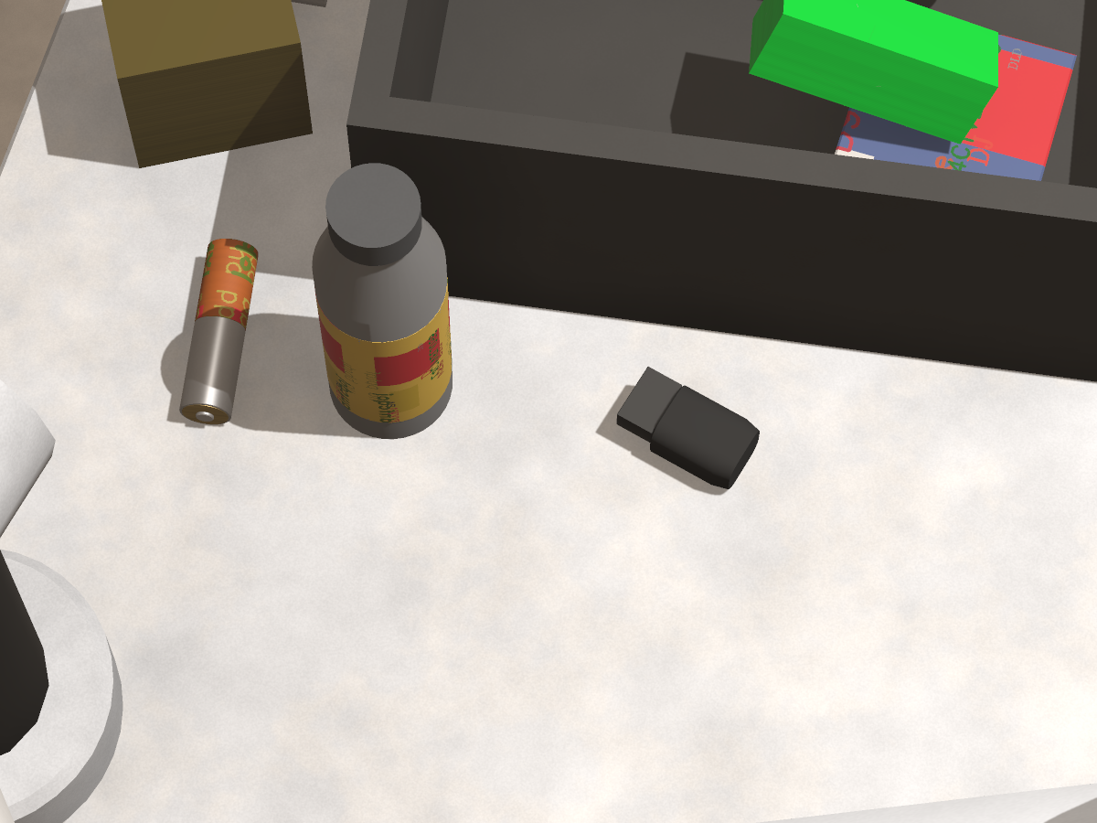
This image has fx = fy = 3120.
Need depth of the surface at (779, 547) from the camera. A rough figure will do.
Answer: The depth is 1086 mm.
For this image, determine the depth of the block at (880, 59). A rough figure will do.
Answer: Looks like 1079 mm.
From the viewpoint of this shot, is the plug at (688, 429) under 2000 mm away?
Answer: Yes.
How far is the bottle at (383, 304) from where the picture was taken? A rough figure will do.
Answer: Close to 1006 mm.
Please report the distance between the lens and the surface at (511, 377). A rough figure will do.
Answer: It's 1111 mm away.
